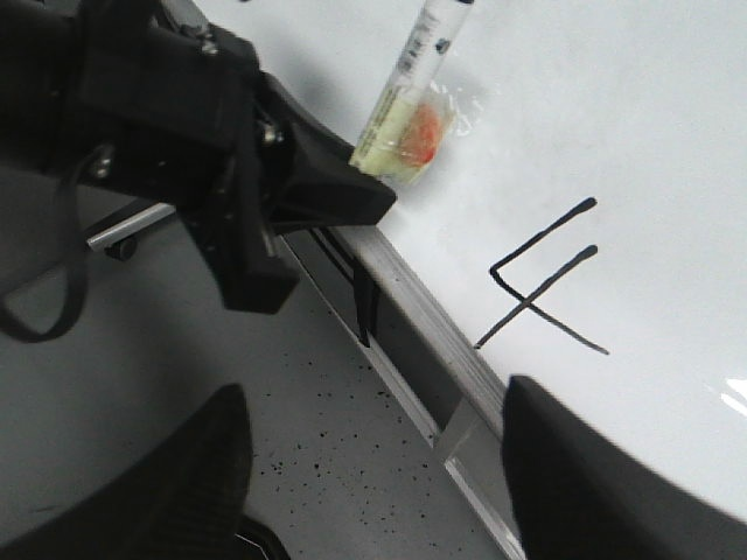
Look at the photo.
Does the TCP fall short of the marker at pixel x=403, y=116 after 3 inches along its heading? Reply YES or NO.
YES
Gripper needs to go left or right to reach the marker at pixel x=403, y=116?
My answer: right.
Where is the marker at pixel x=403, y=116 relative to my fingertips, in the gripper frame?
Move the gripper 0.5 inches to the right, 1.8 inches up and 6.2 inches forward.
